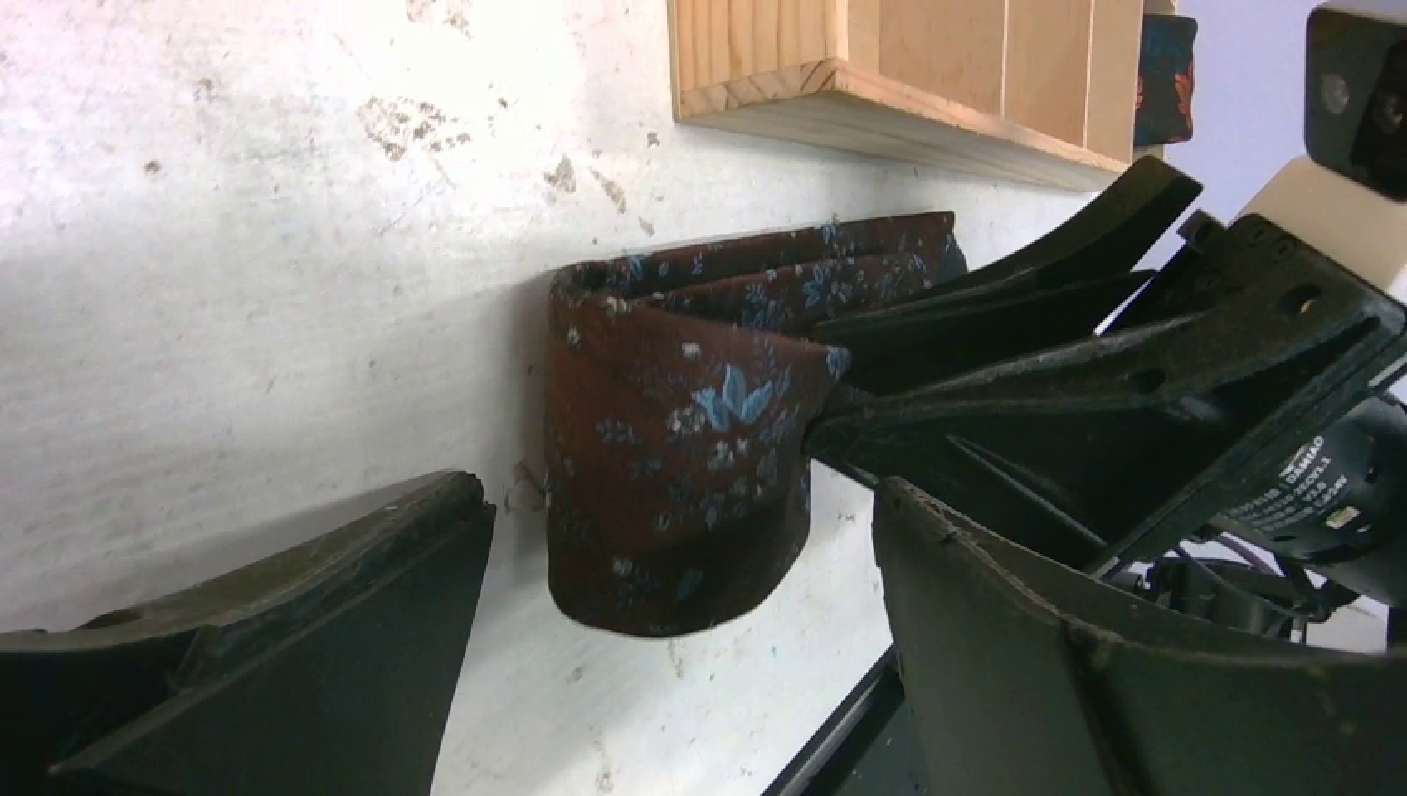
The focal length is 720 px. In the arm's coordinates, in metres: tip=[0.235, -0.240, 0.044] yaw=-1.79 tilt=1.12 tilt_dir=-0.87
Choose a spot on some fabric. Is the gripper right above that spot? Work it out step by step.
Fabric: pixel (691, 377)
Spot straight below the gripper: (674, 488)
Error right in the picture ~ -0.002 m
Error up in the picture ~ 0.023 m
Picture right, in the arm's axes = (cos(yaw), sin(yaw)) = (cos(-1.79), sin(-1.79)) = (-0.217, -0.976)
Picture up, in the arm's axes = (-sin(yaw), cos(yaw)) = (0.976, -0.217)
Move = error right * picture right + error up * picture up = -0.002 * (-0.217, -0.976) + 0.023 * (0.976, -0.217) = (0.023, -0.003) m
New position = tip + move = (0.235, -0.240) + (0.023, -0.003) = (0.258, -0.243) m
Length of the move = sqrt(0.023**2 + (-0.003)**2) = 0.023 m
Lined up (within 0.02 m)? 0.023 >= 0.02, so no
